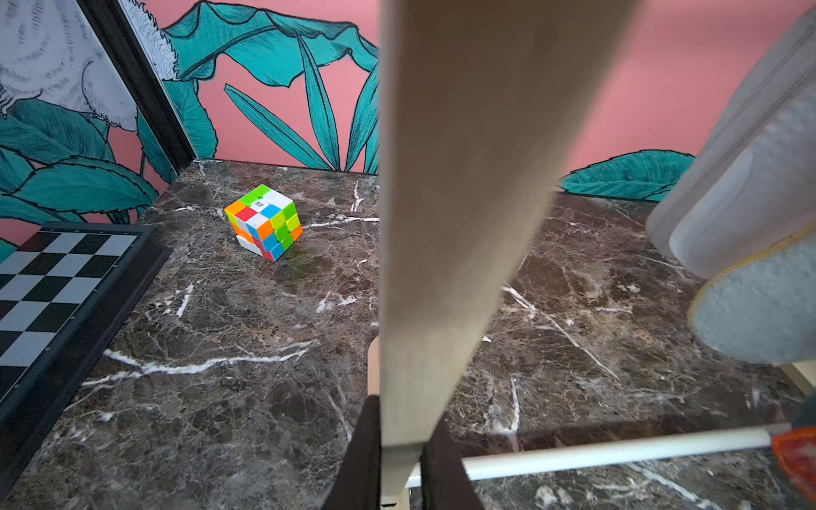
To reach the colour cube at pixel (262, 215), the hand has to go left.
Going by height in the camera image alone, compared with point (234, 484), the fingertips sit higher.
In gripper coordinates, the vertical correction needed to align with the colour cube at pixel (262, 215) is 2.8 cm down.
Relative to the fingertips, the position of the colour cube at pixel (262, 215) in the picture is higher.
